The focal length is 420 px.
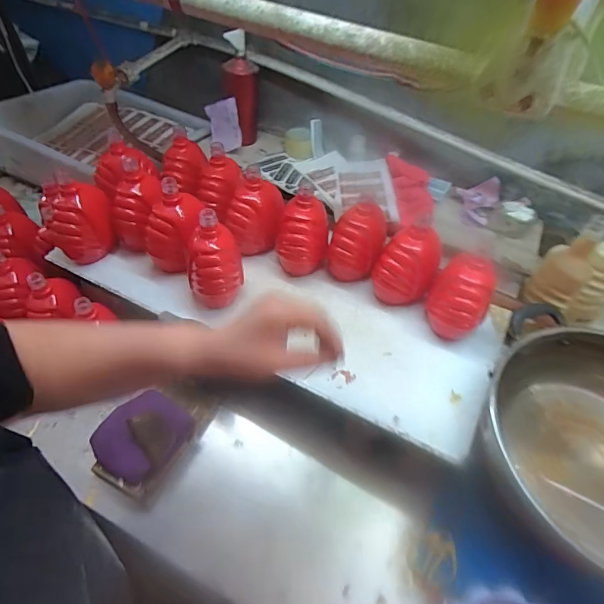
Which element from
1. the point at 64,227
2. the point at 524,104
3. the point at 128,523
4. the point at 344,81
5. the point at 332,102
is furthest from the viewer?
the point at 332,102

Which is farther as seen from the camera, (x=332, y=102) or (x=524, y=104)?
(x=332, y=102)

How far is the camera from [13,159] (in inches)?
35.94

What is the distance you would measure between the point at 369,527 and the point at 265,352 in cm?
40.1

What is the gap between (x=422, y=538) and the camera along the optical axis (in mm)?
595

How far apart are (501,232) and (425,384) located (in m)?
0.422

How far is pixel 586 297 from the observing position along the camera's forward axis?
79.9 centimetres

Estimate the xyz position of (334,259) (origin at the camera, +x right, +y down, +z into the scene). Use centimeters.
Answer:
(5.6, -7.2, 74.4)

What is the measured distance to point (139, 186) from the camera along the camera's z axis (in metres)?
0.698

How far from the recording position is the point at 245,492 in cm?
64.2

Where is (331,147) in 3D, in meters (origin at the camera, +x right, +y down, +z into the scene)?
(0.069, -0.366, 1.023)

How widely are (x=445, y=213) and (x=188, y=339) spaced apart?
0.716 m

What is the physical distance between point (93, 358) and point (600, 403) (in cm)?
71.0

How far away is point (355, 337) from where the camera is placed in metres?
0.694

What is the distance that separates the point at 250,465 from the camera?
0.673 m

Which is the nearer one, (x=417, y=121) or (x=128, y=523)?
(x=128, y=523)

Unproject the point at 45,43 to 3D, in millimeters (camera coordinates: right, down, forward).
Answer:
(-583, -585, 956)

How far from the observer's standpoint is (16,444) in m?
0.285

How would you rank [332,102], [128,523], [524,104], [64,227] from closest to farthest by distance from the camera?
1. [524,104]
2. [128,523]
3. [64,227]
4. [332,102]

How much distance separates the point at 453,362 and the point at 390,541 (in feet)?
0.936

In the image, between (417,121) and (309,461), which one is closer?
(309,461)

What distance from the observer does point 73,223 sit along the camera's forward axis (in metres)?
0.669

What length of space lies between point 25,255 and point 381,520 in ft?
2.505
